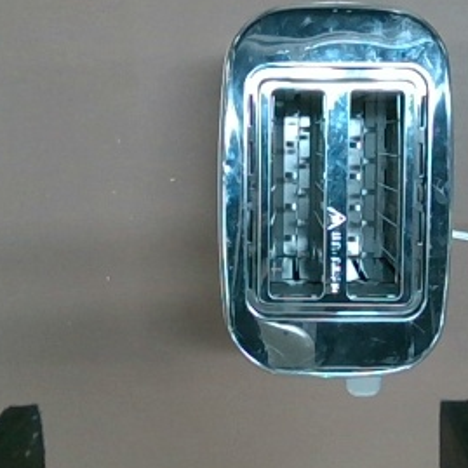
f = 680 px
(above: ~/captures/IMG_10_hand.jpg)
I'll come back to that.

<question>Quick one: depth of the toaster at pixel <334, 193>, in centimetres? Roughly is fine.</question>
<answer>Estimated at 44 centimetres.</answer>
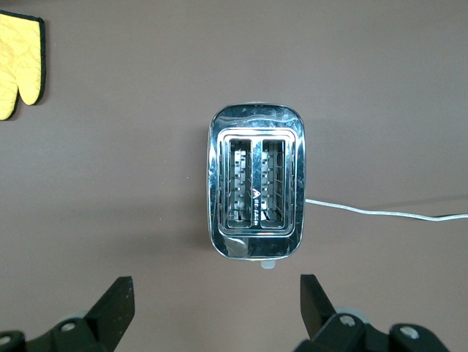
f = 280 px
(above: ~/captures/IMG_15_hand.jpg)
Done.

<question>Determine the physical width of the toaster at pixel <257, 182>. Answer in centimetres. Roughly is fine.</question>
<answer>Somewhere near 15 centimetres.</answer>
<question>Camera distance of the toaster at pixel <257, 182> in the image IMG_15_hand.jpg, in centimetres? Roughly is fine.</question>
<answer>Depth: 44 centimetres.</answer>
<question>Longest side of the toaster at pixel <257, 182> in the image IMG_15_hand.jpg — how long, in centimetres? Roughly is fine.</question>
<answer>Maybe 25 centimetres.</answer>
